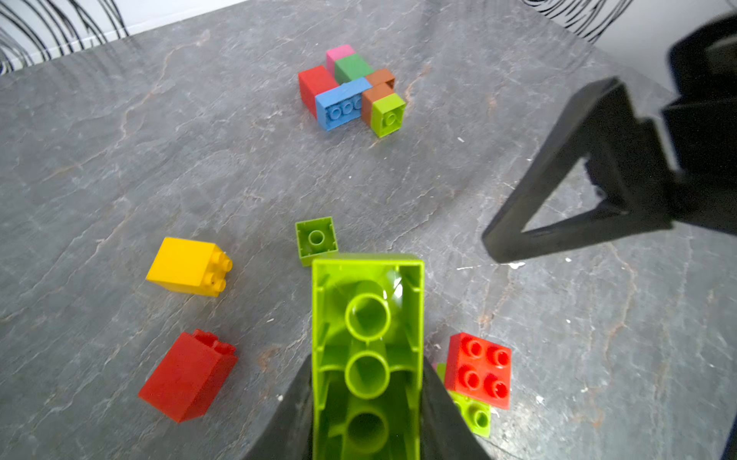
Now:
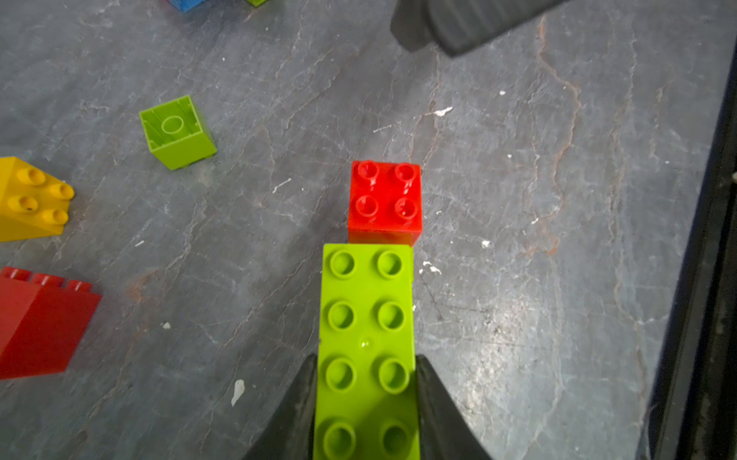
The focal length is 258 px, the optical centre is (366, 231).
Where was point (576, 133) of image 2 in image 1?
[629, 315]
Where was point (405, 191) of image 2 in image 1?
[501, 374]
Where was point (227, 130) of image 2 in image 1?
[345, 239]
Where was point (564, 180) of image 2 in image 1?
[614, 357]
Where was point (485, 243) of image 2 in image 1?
[539, 398]
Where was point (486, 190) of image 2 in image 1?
[545, 349]
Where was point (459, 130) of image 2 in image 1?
[528, 286]
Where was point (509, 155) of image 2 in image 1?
[568, 321]
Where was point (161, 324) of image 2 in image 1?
[276, 396]
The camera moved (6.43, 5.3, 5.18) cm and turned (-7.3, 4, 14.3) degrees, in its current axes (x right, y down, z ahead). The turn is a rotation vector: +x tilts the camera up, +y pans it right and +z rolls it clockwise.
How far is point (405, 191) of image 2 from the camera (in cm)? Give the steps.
Same point in image 1: (501, 374)
Lens distortion: small, but non-square pixels can throw off triangulation
Depth: about 11.4 cm
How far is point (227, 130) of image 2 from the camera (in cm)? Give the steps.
Same point in image 1: (345, 239)
Lens distortion: small
With the camera's turn undone = (345, 239) rotated by (7.3, -4, -14.3) degrees = (325, 214)
Shift in x = 325 - 227 = 98 px
Pixels from centre = 325 - 366 = -41 px
Depth = (focal length * move right - pixels from centre * move ahead) / shift = (258 * 6.43 - (-41) * 5.18) / 98 = (1658.94 - (-212.38)) / 98 = 1871.32 / 98 = 19.1 cm
